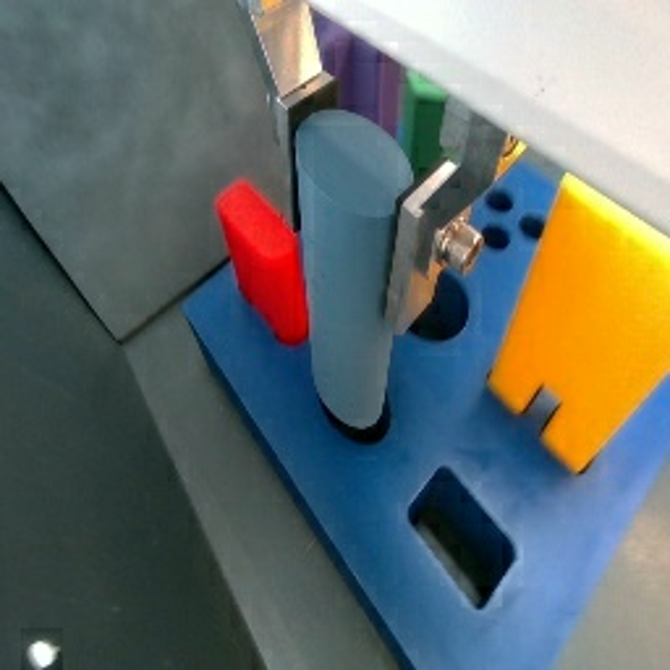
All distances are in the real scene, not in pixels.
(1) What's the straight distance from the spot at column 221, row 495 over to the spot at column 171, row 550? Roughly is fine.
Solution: approx 0.05 m
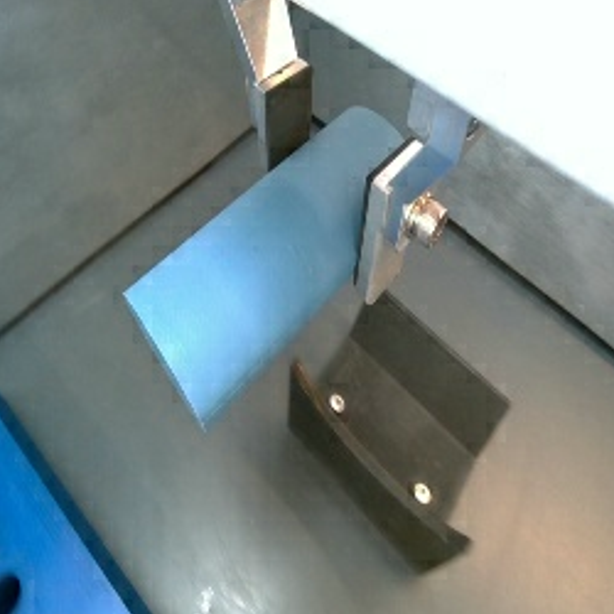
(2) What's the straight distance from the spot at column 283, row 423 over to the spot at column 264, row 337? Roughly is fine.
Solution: approx 0.18 m
